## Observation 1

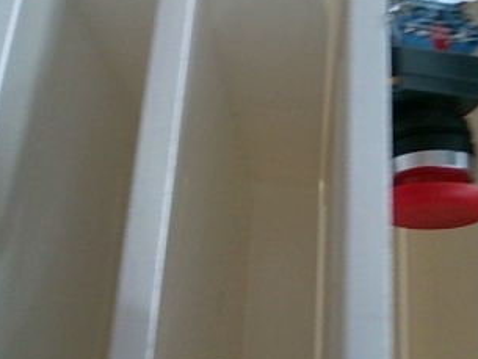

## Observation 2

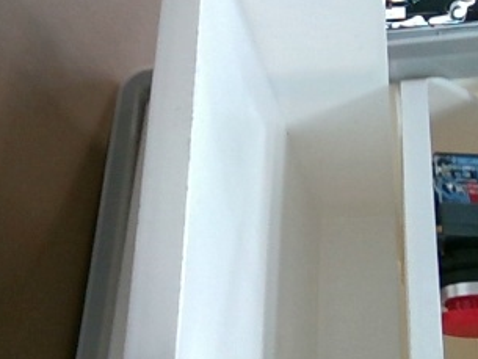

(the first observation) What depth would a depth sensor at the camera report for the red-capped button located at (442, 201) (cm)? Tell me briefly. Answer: Roughly 18.8 centimeters.
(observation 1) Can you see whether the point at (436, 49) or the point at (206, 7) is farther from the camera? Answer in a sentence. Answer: The point at (206, 7) is deeper.
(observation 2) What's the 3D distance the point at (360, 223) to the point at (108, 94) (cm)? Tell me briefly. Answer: approx 17.0 centimeters
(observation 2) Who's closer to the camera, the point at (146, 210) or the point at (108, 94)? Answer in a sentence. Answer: That would be the point at (146, 210).
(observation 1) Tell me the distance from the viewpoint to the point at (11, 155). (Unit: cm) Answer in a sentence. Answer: It's roughly 22.1 centimeters from the lens.
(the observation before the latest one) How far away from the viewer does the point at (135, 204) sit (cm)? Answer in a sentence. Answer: It's roughly 18.7 centimeters from the lens.
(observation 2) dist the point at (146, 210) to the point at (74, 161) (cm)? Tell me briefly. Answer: Around 15.0 centimeters.
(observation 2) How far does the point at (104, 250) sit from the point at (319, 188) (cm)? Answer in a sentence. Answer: That's roughly 14.1 centimeters.
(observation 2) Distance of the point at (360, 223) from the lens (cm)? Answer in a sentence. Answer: The camera is 37.6 centimeters from the point at (360, 223).
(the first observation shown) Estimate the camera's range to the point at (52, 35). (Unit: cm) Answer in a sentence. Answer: The point at (52, 35) sits about 25.0 centimeters away.
